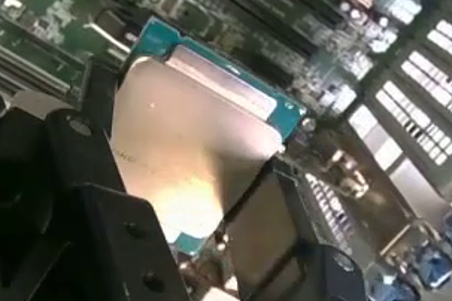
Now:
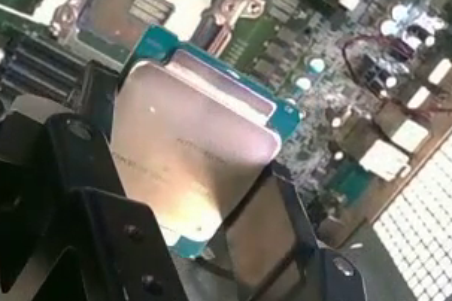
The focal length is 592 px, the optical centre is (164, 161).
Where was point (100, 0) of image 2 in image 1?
out of view
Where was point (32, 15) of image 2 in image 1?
out of view
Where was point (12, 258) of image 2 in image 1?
on the gripper
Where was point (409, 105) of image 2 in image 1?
hidden
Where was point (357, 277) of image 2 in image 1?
on the gripper
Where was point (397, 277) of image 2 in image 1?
out of view
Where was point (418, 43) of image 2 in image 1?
hidden
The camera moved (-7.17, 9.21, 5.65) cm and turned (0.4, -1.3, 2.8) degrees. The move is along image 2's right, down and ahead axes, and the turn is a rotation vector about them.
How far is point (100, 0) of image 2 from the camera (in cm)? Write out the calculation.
Match in image 1: out of view, so can't triangulate
Estimated depth: about 30.0 cm
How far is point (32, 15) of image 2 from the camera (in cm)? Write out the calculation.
Match in image 1: out of view, so can't triangulate
Estimated depth: about 29.7 cm
